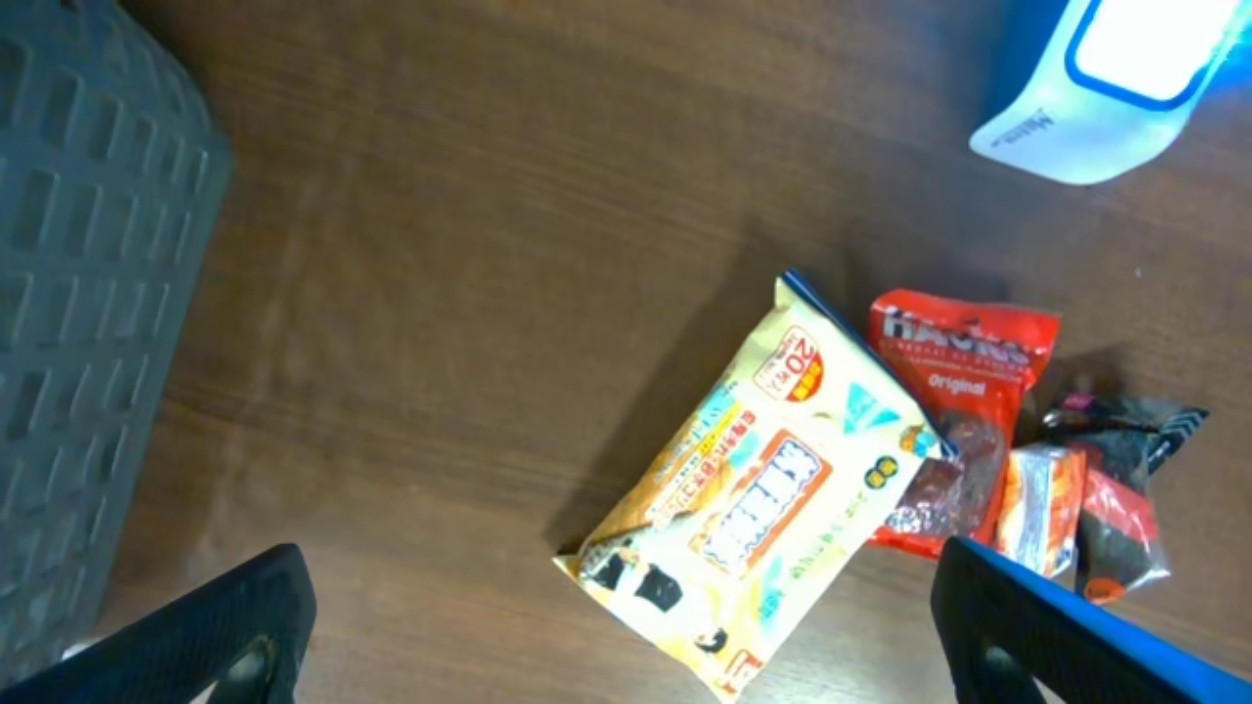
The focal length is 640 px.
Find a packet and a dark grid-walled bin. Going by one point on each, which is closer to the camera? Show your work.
Packet: at (711, 560), depth ≈ 34.6 cm
Dark grid-walled bin: at (114, 153), depth ≈ 23.8 cm
Comparison: 23.8 < 34.6
Closer: dark grid-walled bin
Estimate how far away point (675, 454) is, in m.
0.347
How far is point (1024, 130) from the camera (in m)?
0.356
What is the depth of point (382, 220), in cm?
36.2
